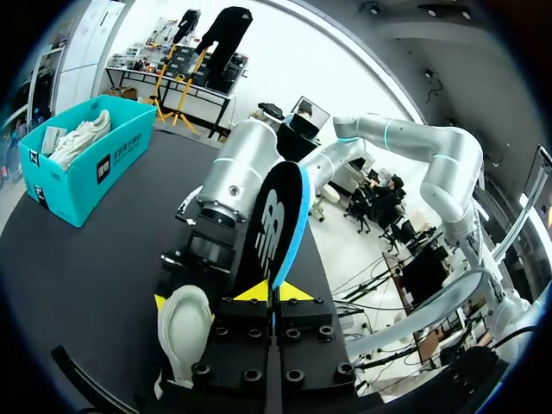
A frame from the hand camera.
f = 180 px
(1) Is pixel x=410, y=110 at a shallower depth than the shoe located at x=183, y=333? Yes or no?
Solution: No.
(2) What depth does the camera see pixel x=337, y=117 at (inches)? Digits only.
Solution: 20.8
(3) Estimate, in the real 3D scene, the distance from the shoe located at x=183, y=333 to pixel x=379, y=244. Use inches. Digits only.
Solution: 148.1
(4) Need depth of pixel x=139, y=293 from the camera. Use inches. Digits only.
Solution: 9.3
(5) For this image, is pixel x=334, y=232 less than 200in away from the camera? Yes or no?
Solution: Yes.
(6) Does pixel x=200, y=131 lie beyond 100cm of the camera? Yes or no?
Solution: Yes.
